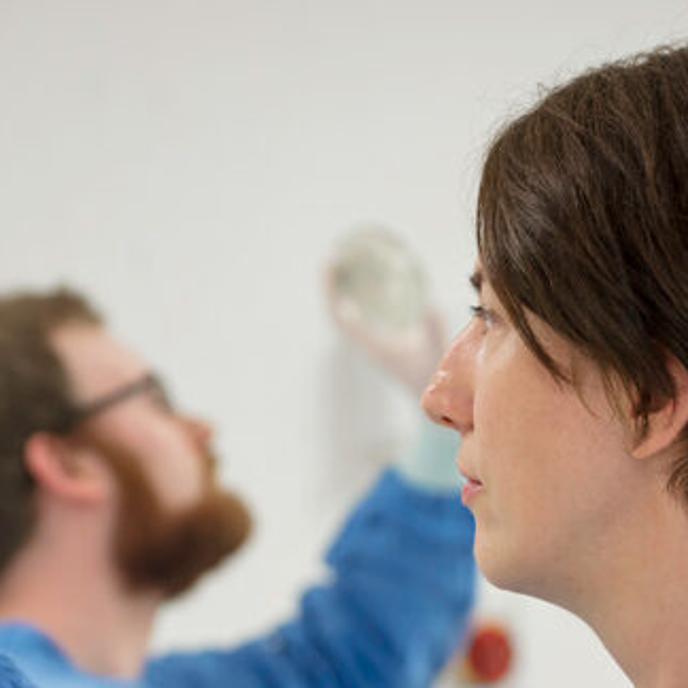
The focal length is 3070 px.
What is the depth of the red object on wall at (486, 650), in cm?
225.3
